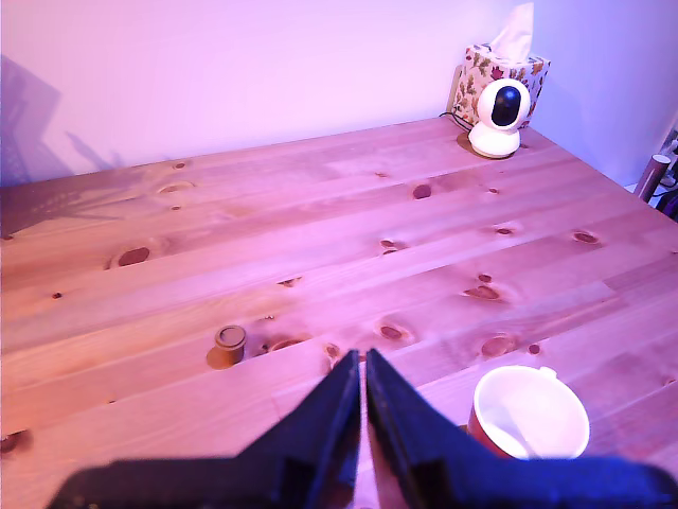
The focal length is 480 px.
In the comparison between the spot at (605, 196) and the spot at (93, 66), the closer to the camera is the spot at (93, 66).
The nearer to the camera, of the spot at (415, 471) and the spot at (265, 39), is the spot at (415, 471).
Relative to the camera, the spot at (311, 81) sits at a depth of 737 mm.
